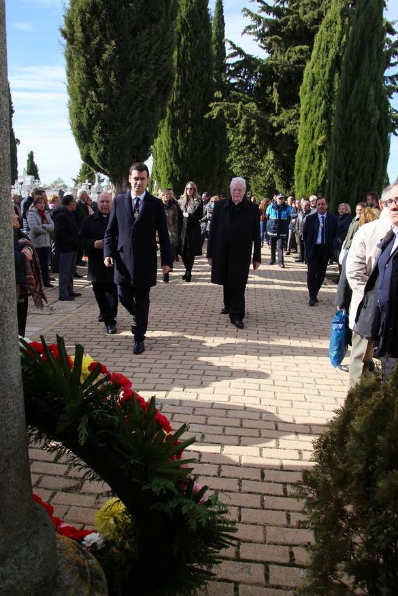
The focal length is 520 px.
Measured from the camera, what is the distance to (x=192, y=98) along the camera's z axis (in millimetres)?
25106

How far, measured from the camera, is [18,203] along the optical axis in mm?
12890

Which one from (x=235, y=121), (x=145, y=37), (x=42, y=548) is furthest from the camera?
(x=235, y=121)

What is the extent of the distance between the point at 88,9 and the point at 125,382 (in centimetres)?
1420

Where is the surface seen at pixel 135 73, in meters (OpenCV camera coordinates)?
(-1.76, -6.26, 14.43)

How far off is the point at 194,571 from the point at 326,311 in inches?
292

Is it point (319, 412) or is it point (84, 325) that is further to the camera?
point (84, 325)

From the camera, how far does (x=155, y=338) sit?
6.88 m

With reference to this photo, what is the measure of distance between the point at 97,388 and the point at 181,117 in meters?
24.5

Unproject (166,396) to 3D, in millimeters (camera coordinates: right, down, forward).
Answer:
(-300, 906, 4745)

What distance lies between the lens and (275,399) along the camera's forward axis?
4.82 metres

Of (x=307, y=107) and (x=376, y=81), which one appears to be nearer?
(x=376, y=81)

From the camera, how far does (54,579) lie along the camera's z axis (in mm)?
1804

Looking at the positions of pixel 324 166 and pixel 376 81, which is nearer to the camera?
pixel 376 81

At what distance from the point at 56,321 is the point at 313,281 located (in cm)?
465

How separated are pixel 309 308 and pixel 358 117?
28.5 ft

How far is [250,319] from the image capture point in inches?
322

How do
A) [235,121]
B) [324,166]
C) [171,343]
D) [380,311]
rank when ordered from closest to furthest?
[380,311], [171,343], [324,166], [235,121]

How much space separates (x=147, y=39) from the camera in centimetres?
1423

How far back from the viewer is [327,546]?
1698 millimetres

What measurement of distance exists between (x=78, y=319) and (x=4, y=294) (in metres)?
6.51

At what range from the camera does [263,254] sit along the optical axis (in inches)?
713

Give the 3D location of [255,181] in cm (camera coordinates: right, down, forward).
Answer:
(387, -801, 3548)
